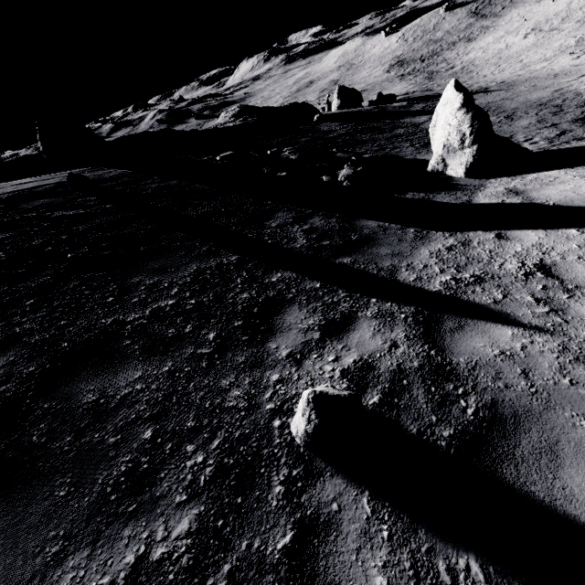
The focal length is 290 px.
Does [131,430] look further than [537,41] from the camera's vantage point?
No

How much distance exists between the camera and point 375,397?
2844 millimetres

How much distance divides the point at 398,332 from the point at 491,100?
29.8m

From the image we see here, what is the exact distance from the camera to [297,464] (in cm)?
239

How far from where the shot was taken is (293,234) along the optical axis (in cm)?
640

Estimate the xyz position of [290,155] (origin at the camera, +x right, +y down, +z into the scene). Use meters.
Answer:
(-0.10, -5.73, 12.27)

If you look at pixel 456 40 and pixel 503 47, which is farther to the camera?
pixel 456 40

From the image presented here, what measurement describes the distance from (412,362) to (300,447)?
4.94ft

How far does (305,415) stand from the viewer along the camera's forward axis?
2350mm

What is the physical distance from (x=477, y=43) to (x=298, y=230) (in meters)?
95.6

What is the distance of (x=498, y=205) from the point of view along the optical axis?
6.77 m

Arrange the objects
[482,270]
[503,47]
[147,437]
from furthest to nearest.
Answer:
[503,47] → [482,270] → [147,437]

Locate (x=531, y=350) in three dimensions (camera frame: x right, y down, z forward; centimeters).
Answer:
(256, 62, 313)

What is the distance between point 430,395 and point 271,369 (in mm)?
1638

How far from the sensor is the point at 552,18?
54.5 metres

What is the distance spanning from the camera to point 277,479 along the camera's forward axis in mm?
2311

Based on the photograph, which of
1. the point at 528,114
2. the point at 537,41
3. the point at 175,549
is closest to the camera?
the point at 175,549

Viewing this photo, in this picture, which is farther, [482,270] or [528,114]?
[528,114]

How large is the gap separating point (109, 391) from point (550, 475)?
12.8 feet

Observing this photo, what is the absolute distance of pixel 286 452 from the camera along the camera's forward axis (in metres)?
2.48

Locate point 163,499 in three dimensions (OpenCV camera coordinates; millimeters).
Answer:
(-980, 1569, 2217)

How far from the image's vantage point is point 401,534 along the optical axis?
6.40 ft

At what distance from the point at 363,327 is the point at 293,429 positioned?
5.57ft
